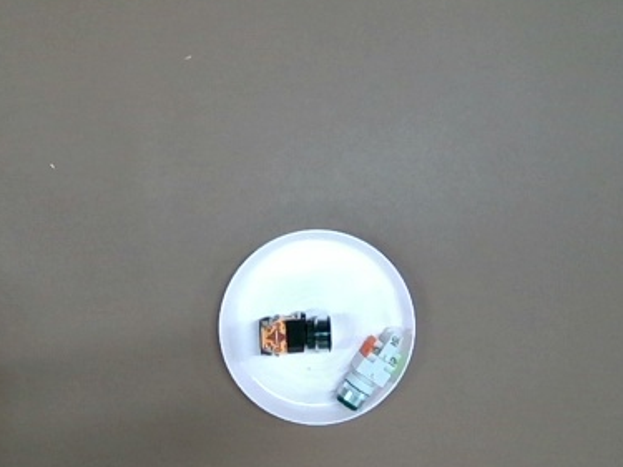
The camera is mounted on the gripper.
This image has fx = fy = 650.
Looking at this photo, what's the depth of the white plate at x=274, y=384?
A) 1243 mm
B) 614 mm
B) 614 mm

Where along the depth axis is pixel x=211, y=426, counting from the camera?
A) 612 mm
B) 1101 mm
A) 612 mm

How far does the camera sit from pixel x=220, y=127?
A) 1152 mm
B) 619 mm
C) 2142 mm
B) 619 mm

